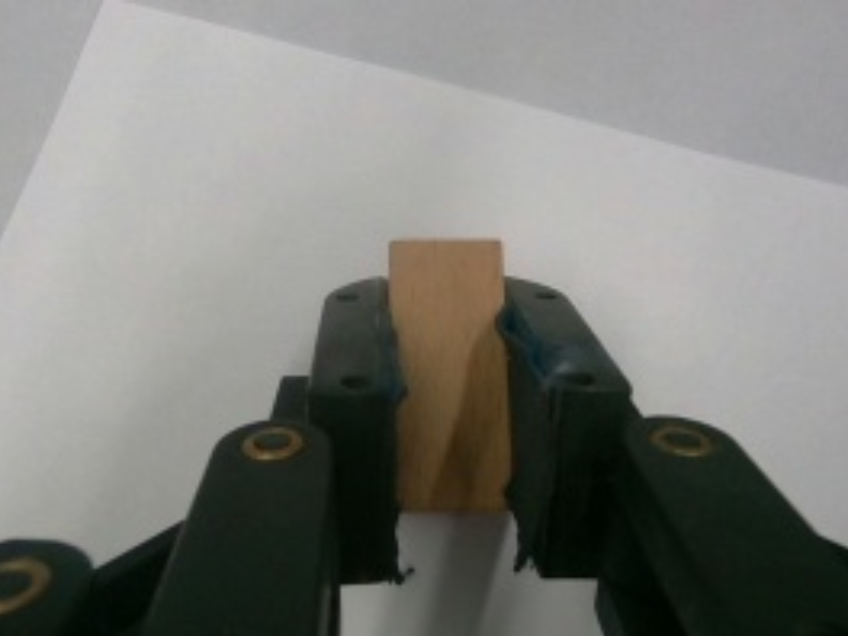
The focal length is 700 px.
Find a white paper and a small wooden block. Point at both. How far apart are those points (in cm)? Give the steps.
White paper: pixel (207, 274), depth ~ 11.7 cm
Small wooden block: pixel (451, 374), depth ~ 9.8 cm
Difference across the image ~ 4.3 cm
Depth difference = 11.7 - 9.8 = 1.9 cm
Total distance = sqrt(difference across the image**2 + depth difference**2) = sqrt(4.3**2 + 1.9**2) = 4.7 cm
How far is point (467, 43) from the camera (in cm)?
12.6
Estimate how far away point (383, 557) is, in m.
0.085
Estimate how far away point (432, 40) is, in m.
0.126
